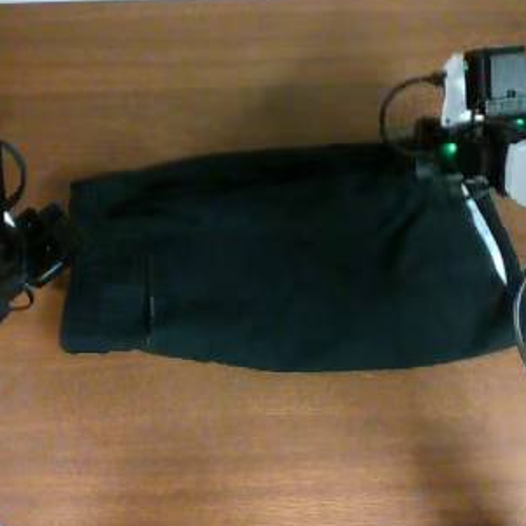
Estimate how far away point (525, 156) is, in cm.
67.3
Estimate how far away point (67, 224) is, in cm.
82.1
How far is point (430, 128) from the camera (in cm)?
87.6
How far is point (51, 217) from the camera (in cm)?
83.1
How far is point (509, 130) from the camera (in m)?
0.71
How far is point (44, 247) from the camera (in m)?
0.80
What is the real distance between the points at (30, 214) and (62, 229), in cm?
3.5
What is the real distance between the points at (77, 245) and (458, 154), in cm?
40.7
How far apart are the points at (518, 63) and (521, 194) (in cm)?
14.6
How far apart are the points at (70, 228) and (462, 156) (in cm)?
41.4
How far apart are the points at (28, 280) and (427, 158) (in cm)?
44.1
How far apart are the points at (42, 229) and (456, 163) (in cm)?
43.6
